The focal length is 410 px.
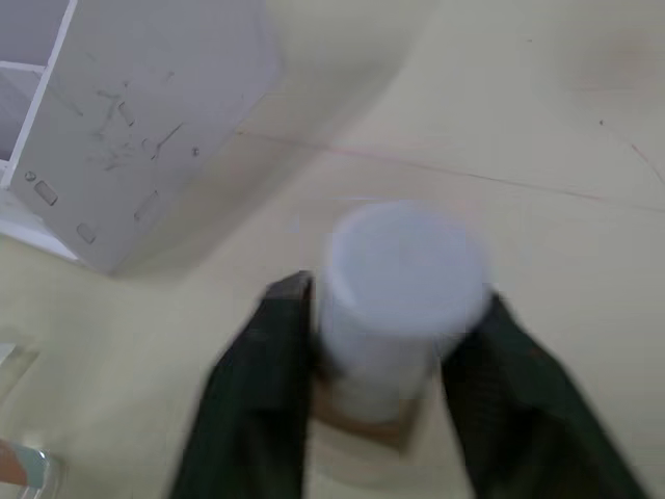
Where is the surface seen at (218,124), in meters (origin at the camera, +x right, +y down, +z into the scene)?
(-0.072, -0.076, 0.256)

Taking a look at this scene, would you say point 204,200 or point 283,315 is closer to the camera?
point 283,315

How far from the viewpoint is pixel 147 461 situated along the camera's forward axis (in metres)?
0.151

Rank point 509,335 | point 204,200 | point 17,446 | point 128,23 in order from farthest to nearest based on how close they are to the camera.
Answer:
point 204,200 → point 128,23 → point 17,446 → point 509,335

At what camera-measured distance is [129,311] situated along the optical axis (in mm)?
195

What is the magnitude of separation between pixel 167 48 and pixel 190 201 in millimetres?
81

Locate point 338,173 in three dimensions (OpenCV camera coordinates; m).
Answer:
(0.003, -0.041, 0.233)

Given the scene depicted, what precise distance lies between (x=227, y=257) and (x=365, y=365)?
0.150m

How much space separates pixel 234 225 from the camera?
22.1 cm

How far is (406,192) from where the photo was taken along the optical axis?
8.44 inches

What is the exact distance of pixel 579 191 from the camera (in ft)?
0.642

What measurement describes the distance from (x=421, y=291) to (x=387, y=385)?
0.070 feet

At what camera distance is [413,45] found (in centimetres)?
30.3

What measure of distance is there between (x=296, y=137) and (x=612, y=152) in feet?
0.576

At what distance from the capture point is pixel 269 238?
0.211 m

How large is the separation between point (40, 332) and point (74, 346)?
0.078ft

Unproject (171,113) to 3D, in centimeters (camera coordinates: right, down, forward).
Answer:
(-8.7, -7.1, 22.1)

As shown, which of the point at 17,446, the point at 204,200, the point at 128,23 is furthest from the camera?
the point at 204,200

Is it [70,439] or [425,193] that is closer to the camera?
[70,439]

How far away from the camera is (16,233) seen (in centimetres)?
23.0

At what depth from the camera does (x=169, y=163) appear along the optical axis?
0.229 m

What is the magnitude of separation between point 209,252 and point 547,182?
0.574 ft

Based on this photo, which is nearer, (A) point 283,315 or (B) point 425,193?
(A) point 283,315
